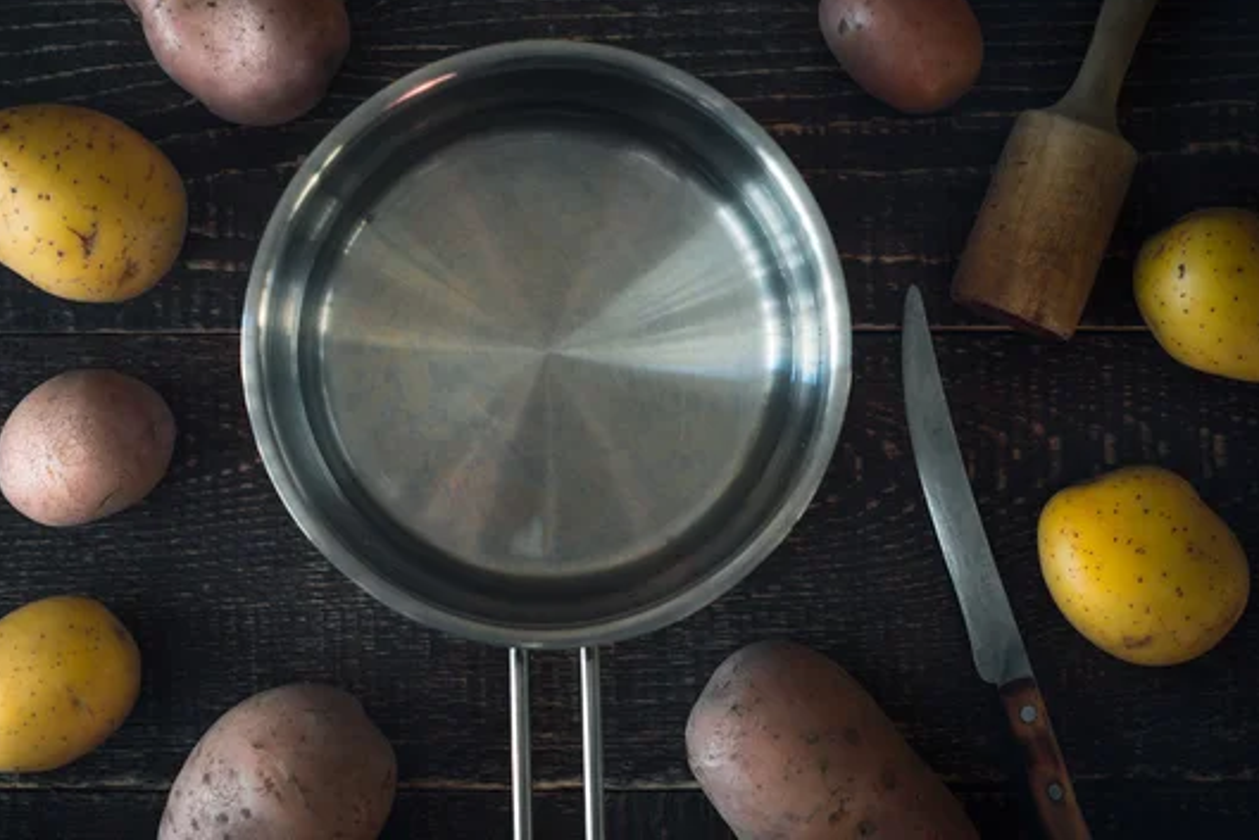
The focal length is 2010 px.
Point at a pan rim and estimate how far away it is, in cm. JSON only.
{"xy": [731, 560], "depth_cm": 68.0}
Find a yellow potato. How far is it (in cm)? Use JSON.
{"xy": [70, 201], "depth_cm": 68.2}
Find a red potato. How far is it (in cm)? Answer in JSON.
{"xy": [229, 10], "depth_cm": 69.6}
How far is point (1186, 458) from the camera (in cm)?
74.1
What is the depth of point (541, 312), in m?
0.717
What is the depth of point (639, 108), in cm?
71.4
